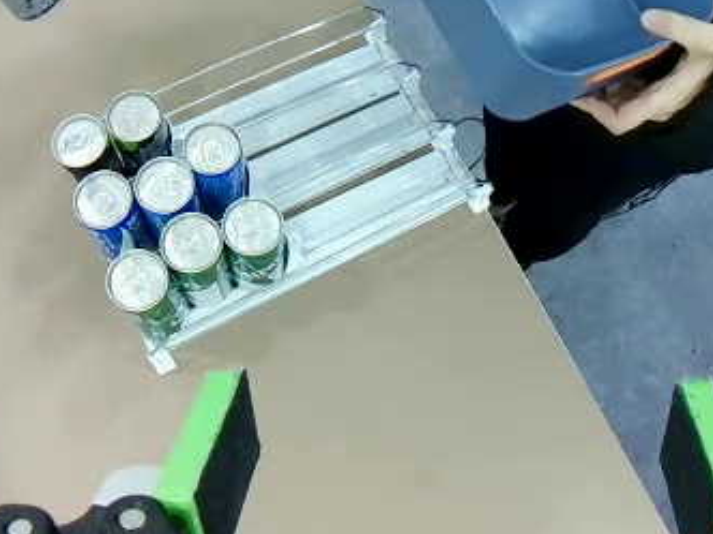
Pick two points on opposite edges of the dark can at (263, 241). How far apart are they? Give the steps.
True size ≈ 5.0 cm
Edges: (226, 241), (286, 241)
Apparent size = 286 − 226 = 60 px
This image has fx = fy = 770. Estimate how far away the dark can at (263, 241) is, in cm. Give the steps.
Depth = focal length × true size / apparent size = 770 × 5.0 / 60 = 64.2 cm
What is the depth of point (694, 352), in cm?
177.3
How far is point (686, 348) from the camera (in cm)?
177.1
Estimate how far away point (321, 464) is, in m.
0.690
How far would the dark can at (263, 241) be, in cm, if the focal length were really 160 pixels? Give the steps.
Depth = focal length × true size / apparent size = 160 × 5.0 / 60 = 13.3 cm
